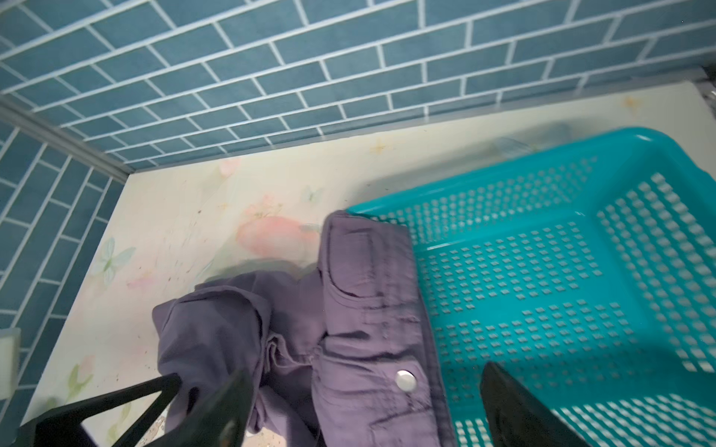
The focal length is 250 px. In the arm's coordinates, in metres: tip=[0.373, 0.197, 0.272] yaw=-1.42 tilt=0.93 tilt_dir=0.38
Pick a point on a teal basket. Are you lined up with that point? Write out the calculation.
Teal basket: at (565, 249)
Going straight down, the gripper lands at: (406, 364)
Error right in the image ≈ 0.196 m
Error up in the image ≈ 0.121 m
Image right, in the arm's axes = (cos(yaw), sin(yaw)) = (cos(-1.42), sin(-1.42)) = (0.150, -0.989)
Image up, in the arm's axes = (-sin(yaw), cos(yaw)) = (0.989, 0.150)
Move = error right · image right + error up · image up = 0.196 · (0.150, -0.989) + 0.121 · (0.989, 0.150) = (0.149, -0.176) m
Target = tip + move = (0.373, 0.197) + (0.149, -0.176) = (0.522, 0.021) m
Distance to move = √(0.149² + (-0.176)²) = 0.231 m
Lined up (within 0.02 m)? 0.231 ≥ 0.02, so no
